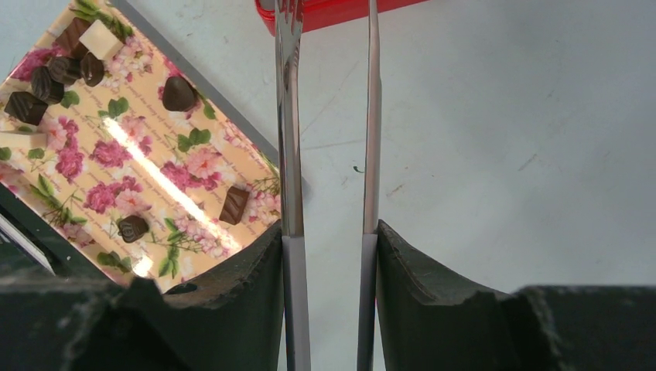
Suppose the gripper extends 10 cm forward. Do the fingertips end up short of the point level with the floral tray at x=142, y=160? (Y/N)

Y

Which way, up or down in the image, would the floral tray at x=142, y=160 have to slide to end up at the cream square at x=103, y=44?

Up

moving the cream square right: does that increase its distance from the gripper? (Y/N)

N

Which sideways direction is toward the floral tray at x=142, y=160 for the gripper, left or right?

Left

